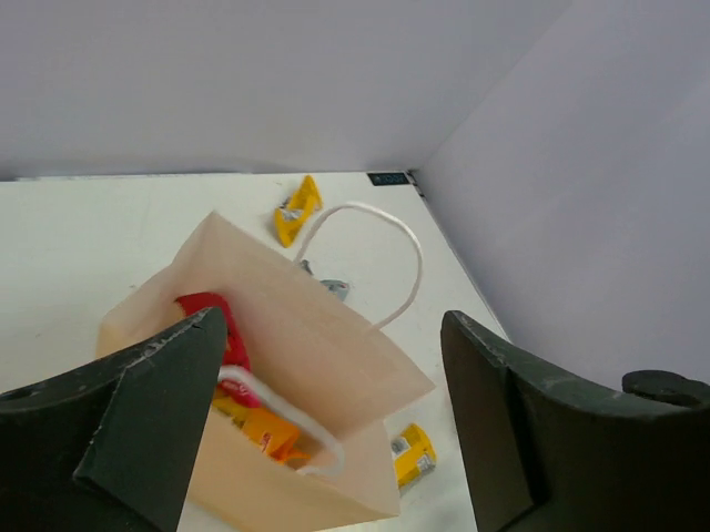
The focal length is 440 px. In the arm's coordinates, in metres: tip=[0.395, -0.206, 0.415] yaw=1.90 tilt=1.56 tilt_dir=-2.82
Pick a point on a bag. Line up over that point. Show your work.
Bag: pixel (328, 360)
Spot straight below the gripper: (144, 507)
Offset right in the picture ≈ 0.095 m
Offset up in the picture ≈ 0.092 m
Picture right, in the arm's axes = (cos(yaw), sin(yaw)) = (cos(1.90), sin(1.90)) = (-0.323, 0.946)
Picture up, in the arm's axes = (-sin(yaw), cos(yaw)) = (-0.946, -0.323)
Move = offset right × picture right + offset up × picture up = 0.095 × (-0.323, 0.946) + 0.092 × (-0.946, -0.323) = (-0.118, 0.060) m
Goal = tip + move = (0.395, -0.206) + (-0.118, 0.060) = (0.277, -0.146) m
Distance to move = √((-0.118)² + 0.060²) = 0.132 m
Already lined up (within 0.02 m)? 0.132 ≥ 0.02, so no
